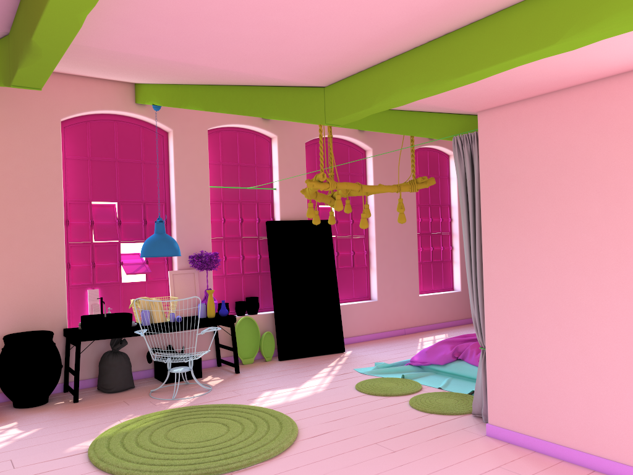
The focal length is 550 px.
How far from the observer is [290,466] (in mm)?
4434

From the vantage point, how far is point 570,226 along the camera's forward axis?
14.0 feet

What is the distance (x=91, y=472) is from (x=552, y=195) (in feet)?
14.2

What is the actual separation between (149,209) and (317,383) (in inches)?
137

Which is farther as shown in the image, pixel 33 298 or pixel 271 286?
pixel 271 286

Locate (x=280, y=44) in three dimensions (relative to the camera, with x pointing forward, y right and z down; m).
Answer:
(3.13, -0.20, -1.14)

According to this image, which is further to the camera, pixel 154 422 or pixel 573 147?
pixel 154 422

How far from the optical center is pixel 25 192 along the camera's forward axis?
687 cm

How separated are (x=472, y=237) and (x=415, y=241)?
18.6 ft

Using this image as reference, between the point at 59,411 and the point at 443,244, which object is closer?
the point at 59,411

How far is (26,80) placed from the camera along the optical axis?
9.15ft

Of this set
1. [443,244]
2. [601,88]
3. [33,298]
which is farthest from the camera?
[443,244]

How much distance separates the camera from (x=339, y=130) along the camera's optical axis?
31.9 feet

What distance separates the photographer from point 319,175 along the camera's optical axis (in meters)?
5.57

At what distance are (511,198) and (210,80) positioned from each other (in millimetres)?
2820

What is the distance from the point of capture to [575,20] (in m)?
2.45

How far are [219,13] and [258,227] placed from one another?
6.38 meters

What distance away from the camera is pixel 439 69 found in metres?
3.11

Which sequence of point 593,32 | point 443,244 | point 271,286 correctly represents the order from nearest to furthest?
point 593,32 → point 271,286 → point 443,244

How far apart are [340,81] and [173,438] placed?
3.48 meters

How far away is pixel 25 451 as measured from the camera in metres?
4.97

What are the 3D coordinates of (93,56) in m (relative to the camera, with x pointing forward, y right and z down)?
(3.76, -1.53, -1.28)

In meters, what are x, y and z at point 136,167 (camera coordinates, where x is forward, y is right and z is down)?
(7.89, -2.59, -1.09)
